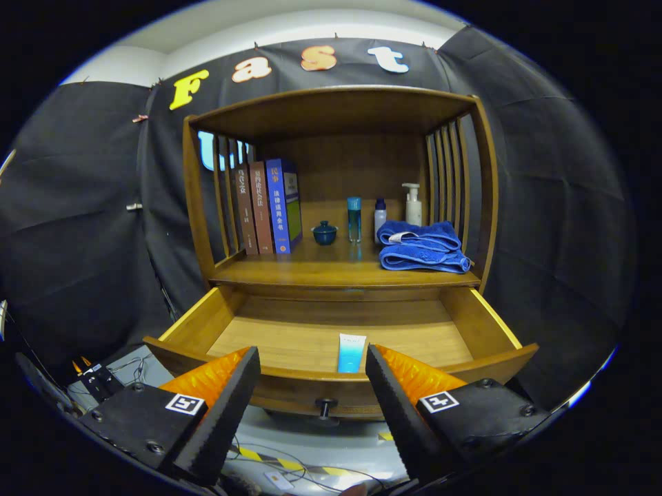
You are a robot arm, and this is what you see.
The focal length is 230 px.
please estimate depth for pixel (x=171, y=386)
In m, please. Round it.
0.07 m

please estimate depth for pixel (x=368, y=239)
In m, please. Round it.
0.65 m

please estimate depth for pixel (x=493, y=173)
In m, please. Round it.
0.29 m

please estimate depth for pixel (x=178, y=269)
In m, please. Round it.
1.11 m

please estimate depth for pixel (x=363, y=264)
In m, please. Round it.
0.46 m

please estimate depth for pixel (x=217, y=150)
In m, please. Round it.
0.44 m

